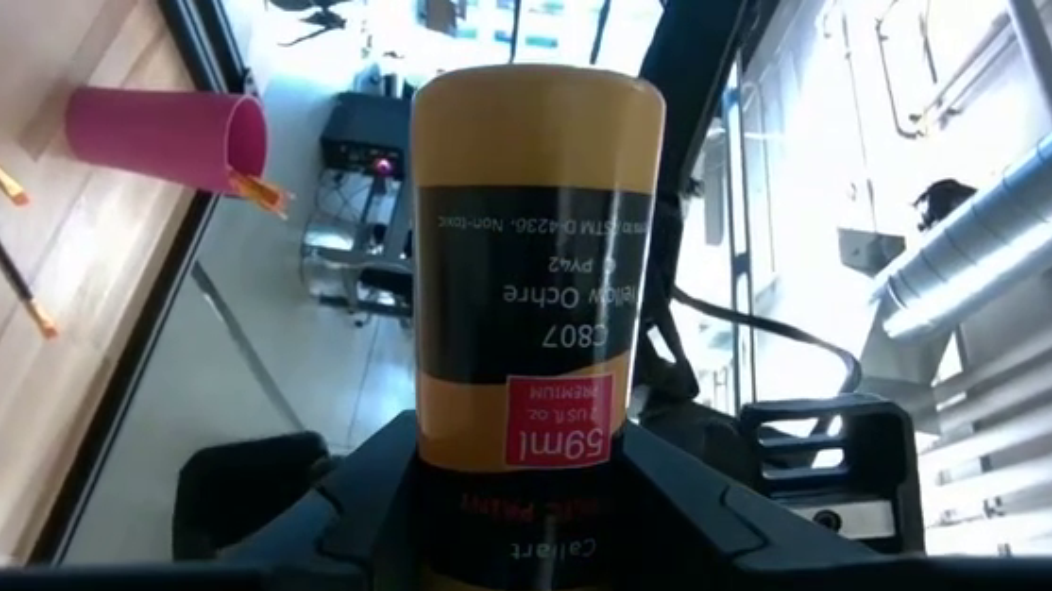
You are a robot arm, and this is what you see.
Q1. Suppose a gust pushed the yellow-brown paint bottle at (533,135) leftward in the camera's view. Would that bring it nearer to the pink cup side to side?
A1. yes

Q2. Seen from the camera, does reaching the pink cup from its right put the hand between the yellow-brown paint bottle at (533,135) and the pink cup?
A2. yes

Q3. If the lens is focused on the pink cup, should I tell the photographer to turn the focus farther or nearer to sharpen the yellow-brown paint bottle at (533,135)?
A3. nearer

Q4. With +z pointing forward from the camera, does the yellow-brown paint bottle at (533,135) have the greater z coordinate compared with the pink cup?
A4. no

